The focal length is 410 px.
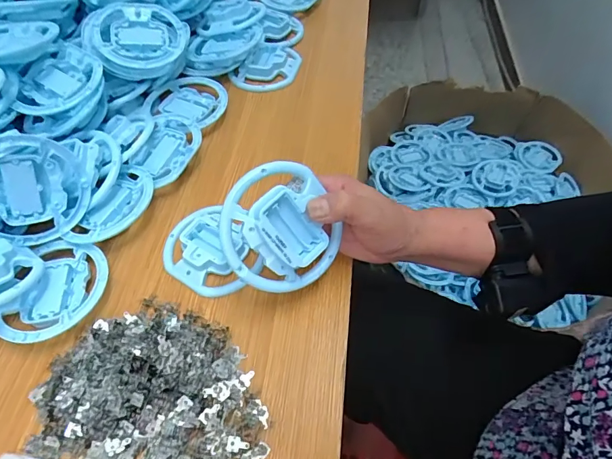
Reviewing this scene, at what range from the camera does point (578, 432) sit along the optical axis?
0.267m

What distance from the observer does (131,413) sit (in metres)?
0.306

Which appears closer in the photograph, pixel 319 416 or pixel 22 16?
pixel 319 416

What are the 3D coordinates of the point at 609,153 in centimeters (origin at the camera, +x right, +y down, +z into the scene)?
(82.6, -20.7, 116.1)

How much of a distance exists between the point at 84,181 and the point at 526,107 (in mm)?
1101

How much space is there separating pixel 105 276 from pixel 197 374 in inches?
5.41

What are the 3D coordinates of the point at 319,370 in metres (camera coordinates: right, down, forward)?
(0.011, 0.116, 0.340)

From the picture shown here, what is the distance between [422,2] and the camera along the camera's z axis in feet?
5.468

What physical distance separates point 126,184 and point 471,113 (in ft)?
3.329

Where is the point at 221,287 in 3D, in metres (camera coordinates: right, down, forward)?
(-0.080, 0.055, 0.385)

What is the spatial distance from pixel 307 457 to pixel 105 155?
0.361 m

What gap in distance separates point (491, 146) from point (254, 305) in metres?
0.984

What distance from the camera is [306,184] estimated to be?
13.39 inches

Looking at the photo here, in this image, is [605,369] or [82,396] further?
[82,396]

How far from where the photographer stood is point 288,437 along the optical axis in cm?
31.2

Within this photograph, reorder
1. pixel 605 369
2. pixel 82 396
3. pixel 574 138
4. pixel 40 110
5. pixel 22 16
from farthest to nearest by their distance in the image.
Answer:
pixel 574 138 → pixel 22 16 → pixel 40 110 → pixel 82 396 → pixel 605 369

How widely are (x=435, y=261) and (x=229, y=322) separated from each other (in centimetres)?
19.8

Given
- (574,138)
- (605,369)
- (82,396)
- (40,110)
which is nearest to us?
(605,369)

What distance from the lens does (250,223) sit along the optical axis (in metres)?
0.315

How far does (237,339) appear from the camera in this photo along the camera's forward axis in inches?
14.23

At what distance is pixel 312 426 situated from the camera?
1.039ft

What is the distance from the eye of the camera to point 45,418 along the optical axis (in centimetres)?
31.7
